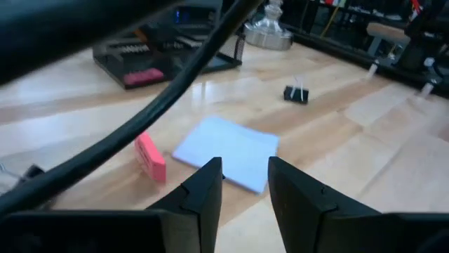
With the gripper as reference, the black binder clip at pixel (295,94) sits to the right.
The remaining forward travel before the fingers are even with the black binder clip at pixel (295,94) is 218 millimetres.
